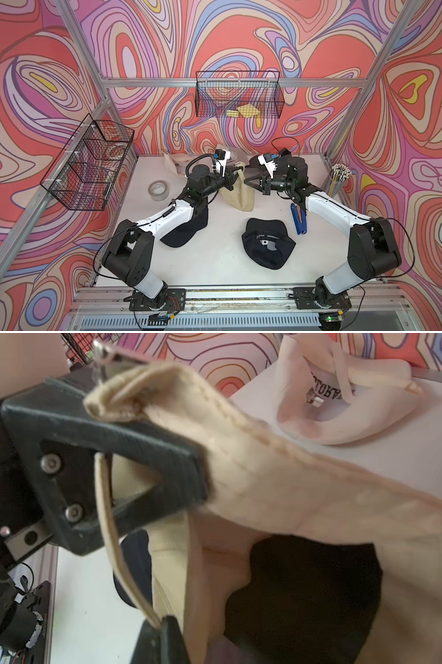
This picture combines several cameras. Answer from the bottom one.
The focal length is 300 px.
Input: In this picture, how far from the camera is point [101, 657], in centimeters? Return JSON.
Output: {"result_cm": 42.2}
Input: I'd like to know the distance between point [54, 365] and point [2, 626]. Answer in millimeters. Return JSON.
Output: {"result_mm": 472}
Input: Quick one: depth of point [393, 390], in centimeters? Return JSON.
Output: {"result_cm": 44.7}
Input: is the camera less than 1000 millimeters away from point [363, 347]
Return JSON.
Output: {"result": true}
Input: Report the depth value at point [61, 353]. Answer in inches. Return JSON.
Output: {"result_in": 5.1}
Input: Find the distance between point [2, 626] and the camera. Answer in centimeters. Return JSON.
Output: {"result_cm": 42.8}
